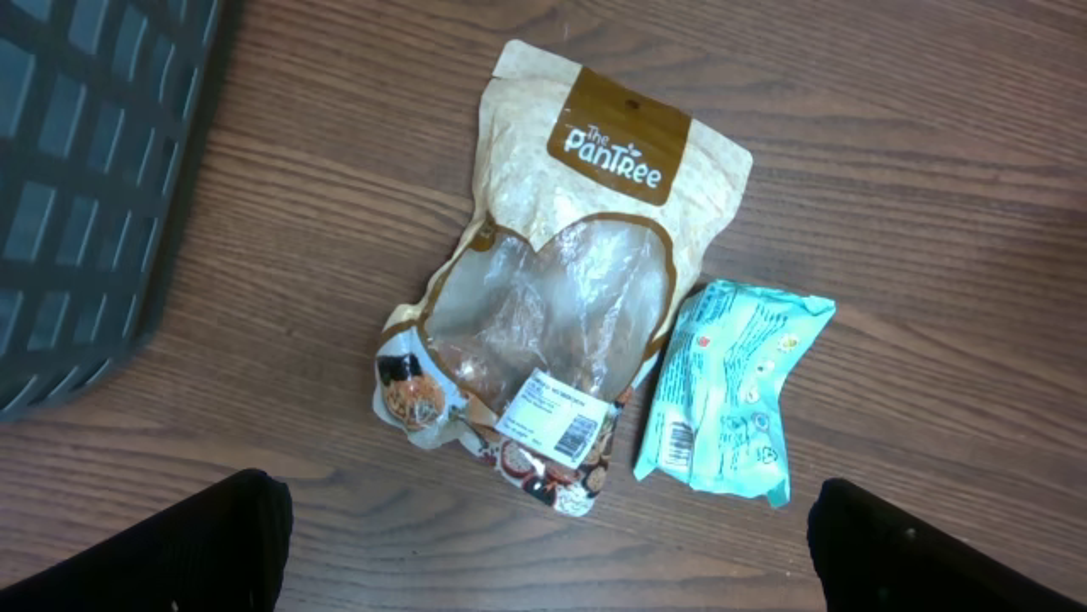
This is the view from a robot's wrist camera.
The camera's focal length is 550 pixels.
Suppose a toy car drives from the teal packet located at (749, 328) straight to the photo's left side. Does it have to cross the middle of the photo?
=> yes
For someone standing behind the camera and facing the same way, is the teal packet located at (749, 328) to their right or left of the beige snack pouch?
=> right
